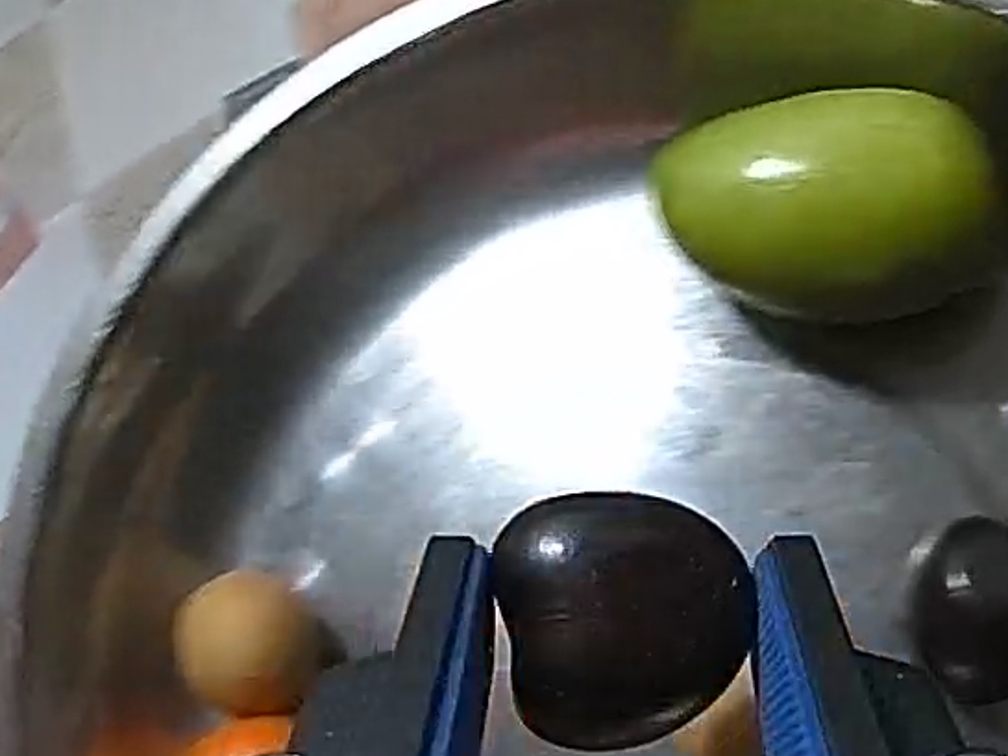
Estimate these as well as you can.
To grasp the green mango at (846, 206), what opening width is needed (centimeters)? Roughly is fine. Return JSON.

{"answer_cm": 5}

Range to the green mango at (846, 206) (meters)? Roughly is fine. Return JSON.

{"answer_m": 0.16}

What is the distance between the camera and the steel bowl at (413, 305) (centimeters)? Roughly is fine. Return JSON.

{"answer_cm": 21}

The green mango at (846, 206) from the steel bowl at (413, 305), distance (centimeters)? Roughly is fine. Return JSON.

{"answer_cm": 9}

